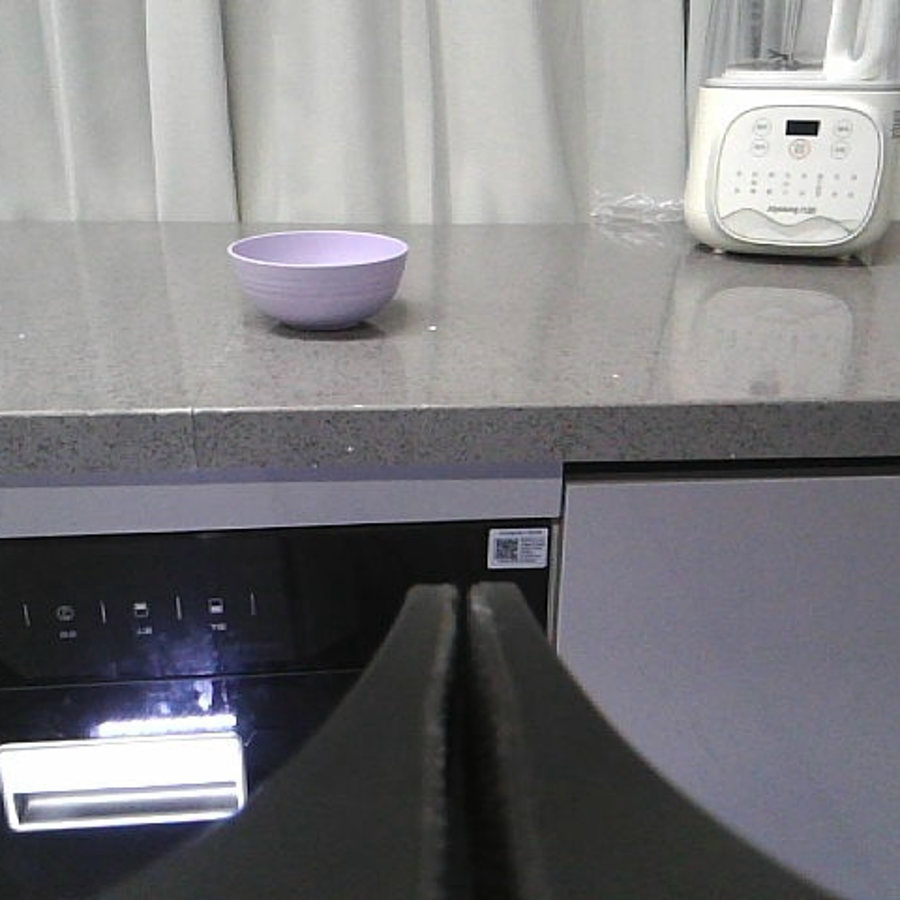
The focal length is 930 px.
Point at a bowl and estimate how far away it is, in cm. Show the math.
Position in the image: (314, 280)
Opposite edges: (239, 280), (400, 280)
Size in the image = 400 - 239 = 161 px
True size ≈ 11.6 cm
Distance from the camera = focal length × true size / size in the image = 930 × 11.6 / 161 = 67.0 cm
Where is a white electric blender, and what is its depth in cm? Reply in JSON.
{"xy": [801, 98], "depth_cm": 88.7}
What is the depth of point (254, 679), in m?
0.64
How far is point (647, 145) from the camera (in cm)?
116.7
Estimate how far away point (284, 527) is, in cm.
60.1
